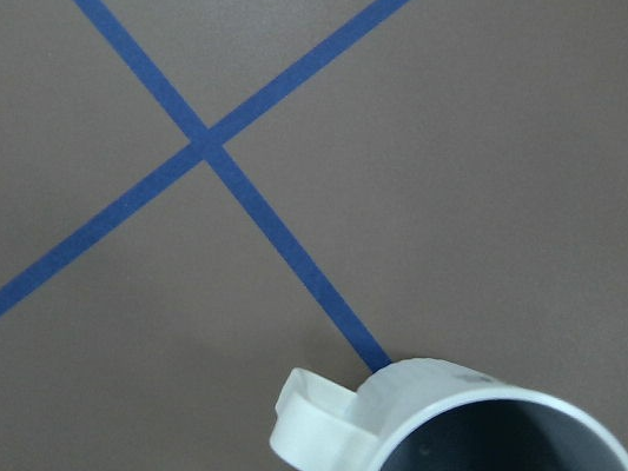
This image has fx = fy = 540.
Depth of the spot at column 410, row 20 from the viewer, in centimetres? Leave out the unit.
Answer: 25.7
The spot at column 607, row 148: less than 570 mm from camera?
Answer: Yes
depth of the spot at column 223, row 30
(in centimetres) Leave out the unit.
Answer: 25.6
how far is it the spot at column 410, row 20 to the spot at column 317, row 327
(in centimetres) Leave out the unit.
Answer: 14.9
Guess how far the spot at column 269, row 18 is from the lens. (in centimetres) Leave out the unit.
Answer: 25.7
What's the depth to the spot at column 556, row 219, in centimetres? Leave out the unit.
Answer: 24.7
